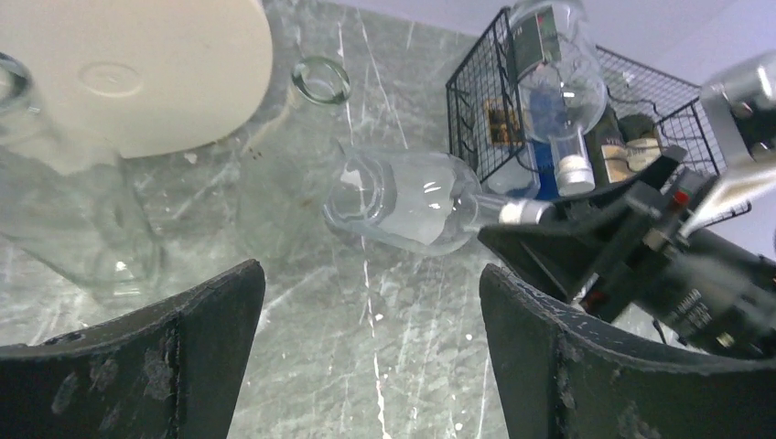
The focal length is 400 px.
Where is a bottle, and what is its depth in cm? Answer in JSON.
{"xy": [292, 157], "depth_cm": 22.2}
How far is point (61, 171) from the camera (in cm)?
17.4
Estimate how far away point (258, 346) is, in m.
0.371
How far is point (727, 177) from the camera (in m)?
0.178
